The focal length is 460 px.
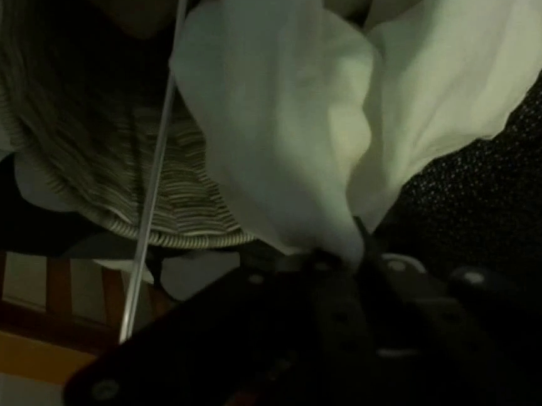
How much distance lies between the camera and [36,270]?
0.588 meters

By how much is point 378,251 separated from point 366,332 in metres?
0.049

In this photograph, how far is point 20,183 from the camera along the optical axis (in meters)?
0.497

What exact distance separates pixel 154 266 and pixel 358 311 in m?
0.545

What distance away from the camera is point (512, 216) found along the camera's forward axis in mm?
712

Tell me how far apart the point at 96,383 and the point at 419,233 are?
2.384ft

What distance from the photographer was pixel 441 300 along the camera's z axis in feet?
0.352

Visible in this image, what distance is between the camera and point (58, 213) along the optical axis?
524 mm

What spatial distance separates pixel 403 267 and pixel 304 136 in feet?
0.159

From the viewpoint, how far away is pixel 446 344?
0.301ft

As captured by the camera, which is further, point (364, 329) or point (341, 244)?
point (341, 244)

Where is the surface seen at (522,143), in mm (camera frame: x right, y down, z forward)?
(340, -81, 640)

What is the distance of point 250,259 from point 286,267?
1.740ft

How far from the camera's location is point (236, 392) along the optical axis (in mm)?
114

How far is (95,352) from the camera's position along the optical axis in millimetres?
557

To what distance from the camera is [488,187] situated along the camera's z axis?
664 millimetres

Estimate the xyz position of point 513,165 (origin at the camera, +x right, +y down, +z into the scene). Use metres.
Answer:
(0.335, -0.053, 0.655)

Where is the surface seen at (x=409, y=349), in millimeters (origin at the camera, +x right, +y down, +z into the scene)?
(31, 33, 105)

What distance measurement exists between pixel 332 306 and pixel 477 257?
2.379ft
